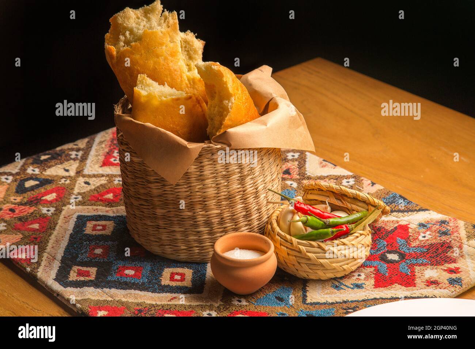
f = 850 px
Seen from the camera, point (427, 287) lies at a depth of 97.8 centimeters.
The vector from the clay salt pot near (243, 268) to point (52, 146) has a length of 51.2 centimeters.
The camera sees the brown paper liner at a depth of 93.1 centimeters.
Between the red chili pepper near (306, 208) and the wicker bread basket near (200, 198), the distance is 12.7 centimeters.
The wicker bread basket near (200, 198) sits 96.9 centimeters from the camera.
